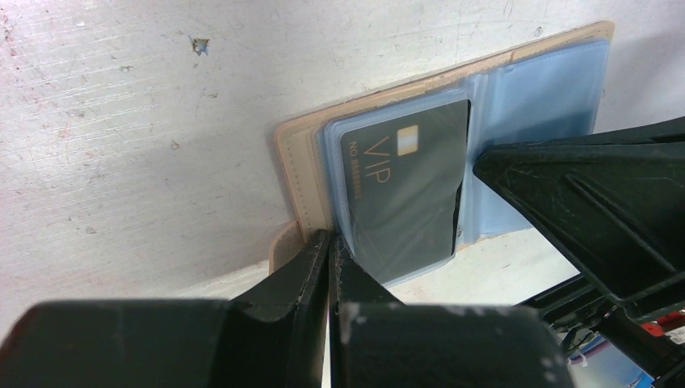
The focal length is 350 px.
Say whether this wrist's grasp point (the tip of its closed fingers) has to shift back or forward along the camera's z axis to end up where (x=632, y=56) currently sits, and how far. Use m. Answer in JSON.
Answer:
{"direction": "forward", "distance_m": 0.026}

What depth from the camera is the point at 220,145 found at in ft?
0.38

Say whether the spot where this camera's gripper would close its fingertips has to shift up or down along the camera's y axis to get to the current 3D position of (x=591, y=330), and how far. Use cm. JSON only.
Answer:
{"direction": "down", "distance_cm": 12.1}

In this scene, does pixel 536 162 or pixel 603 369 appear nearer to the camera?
pixel 536 162

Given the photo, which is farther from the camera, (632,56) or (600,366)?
(600,366)

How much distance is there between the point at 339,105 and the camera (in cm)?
12.5

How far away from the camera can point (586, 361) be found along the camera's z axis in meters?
0.46

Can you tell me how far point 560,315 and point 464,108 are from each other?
0.27m

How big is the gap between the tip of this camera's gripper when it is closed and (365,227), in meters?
0.02

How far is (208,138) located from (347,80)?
51mm

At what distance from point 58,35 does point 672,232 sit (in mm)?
203

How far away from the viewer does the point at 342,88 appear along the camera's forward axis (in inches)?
4.81

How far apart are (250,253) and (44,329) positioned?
0.372 feet

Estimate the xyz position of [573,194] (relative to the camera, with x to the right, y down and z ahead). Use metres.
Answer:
(0.094, -0.002, 0.140)

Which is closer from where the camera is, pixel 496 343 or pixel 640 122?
pixel 496 343

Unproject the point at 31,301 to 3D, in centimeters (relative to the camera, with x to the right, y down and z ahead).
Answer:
(-10.6, 3.5, 11.8)

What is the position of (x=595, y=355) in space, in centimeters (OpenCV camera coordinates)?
(34.2, 21.0, 46.2)

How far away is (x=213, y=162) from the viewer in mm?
117

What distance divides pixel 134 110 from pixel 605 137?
0.17 m

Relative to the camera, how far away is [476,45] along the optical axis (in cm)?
13.5

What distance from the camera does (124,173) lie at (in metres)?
0.11

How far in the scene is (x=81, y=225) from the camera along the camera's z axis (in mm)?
111

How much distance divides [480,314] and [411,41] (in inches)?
4.46

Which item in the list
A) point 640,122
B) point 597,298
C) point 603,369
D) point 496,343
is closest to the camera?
point 496,343

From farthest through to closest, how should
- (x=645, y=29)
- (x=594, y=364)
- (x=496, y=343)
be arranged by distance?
(x=594, y=364)
(x=645, y=29)
(x=496, y=343)

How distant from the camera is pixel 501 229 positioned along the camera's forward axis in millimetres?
196

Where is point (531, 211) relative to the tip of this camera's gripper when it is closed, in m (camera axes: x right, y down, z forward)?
(0.088, -0.011, 0.001)
